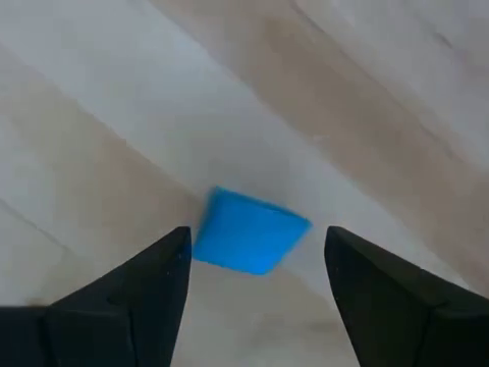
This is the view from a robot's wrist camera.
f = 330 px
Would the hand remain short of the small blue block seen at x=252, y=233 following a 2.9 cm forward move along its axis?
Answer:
No.
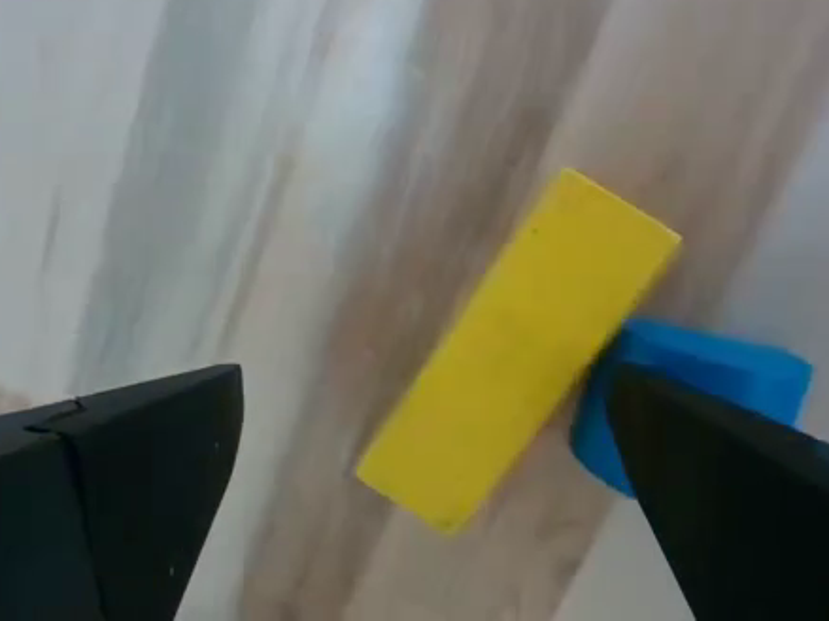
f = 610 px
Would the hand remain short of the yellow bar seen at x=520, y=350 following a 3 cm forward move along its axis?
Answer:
No.
